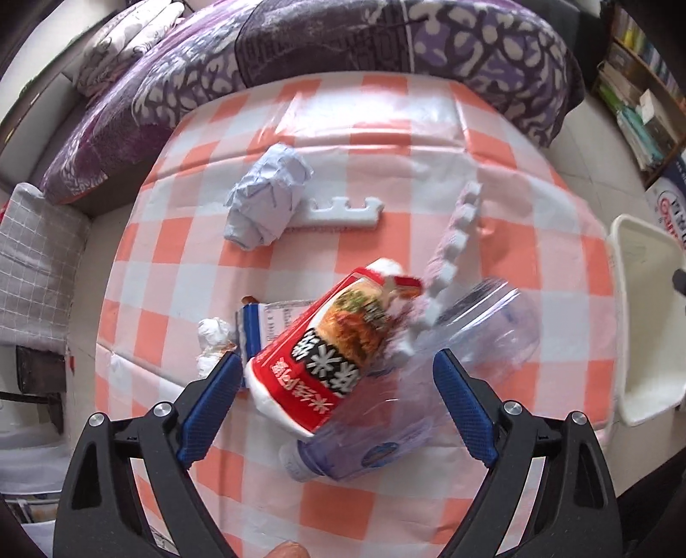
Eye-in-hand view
distance from camera to the small white wad seen at (212, 339) - 18.1 centimeters
the spot at (317, 91) z distance from camera - 27.1 centimeters
range the spot at (348, 80) to the crumpled paper ball seen at (270, 198) - 23.0 centimeters
distance from camera to the crumpled paper ball seen at (270, 198) - 18.0 centimeters
